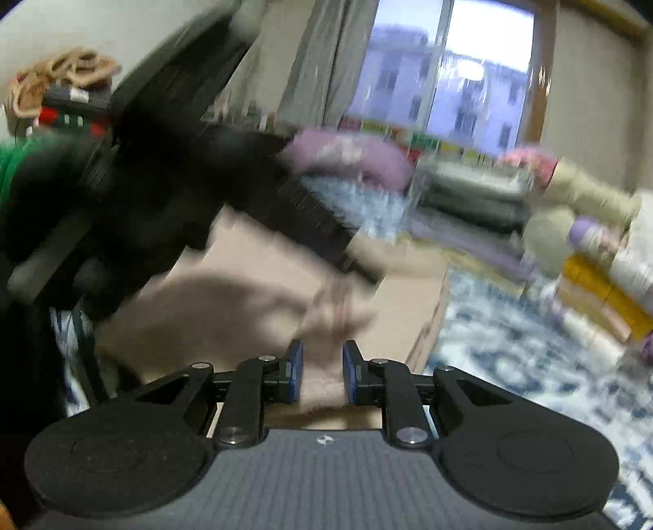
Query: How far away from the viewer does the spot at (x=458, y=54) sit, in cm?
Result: Approximately 148.4 centimetres.
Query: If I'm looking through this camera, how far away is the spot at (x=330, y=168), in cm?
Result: Approximately 140.7 centimetres.
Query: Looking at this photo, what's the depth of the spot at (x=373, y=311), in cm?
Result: Approximately 23.7 centimetres.
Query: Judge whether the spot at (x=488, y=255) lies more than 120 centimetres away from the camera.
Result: No.
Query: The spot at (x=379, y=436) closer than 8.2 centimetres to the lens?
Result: Yes.
